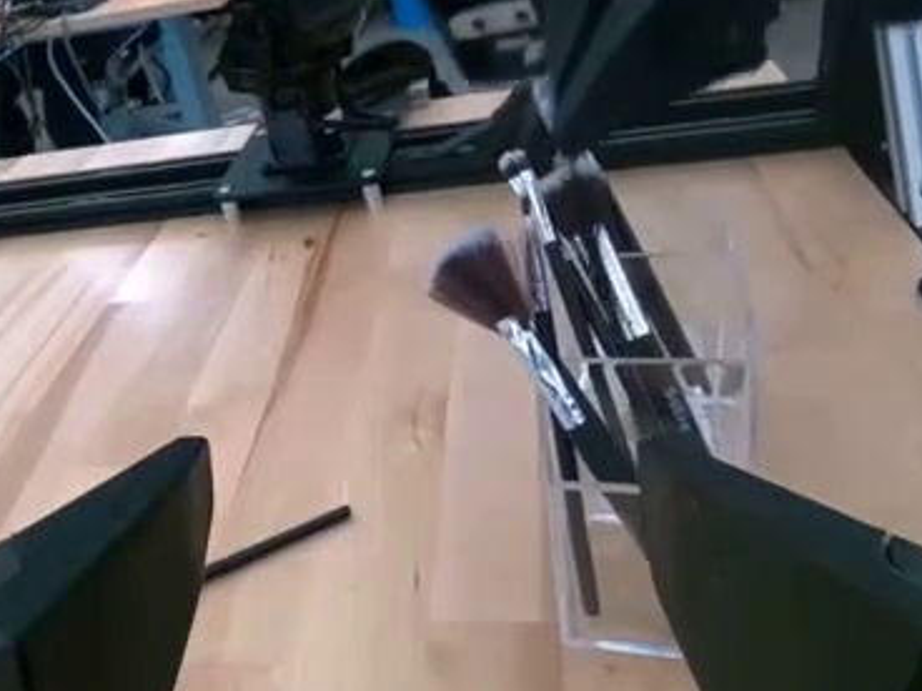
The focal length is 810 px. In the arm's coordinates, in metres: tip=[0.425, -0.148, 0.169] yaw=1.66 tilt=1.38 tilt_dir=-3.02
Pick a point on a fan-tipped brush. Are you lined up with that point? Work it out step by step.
Fan-tipped brush: at (512, 319)
Where the gripper would land if it went straight down: below the picture
Offset right in the picture ≈ 0.030 m
Offset up in the picture ≈ 0.138 m
Picture right, in the arm's axes = (cos(yaw), sin(yaw)) = (cos(1.66), sin(1.66)) = (-0.089, 0.996)
Picture up, in the arm's axes = (-sin(yaw), cos(yaw)) = (-0.996, -0.089)
Move = offset right × picture right + offset up × picture up = 0.030 × (-0.089, 0.996) + 0.138 × (-0.996, -0.089) = (-0.140, 0.018) m
New position = tip + move = (0.425, -0.148) + (-0.140, 0.018) = (0.285, -0.130) m
Length of the move = √((-0.140)² + 0.018²) = 0.141 m
Lined up (within 0.02 m)? 0.141 ≥ 0.02, so no
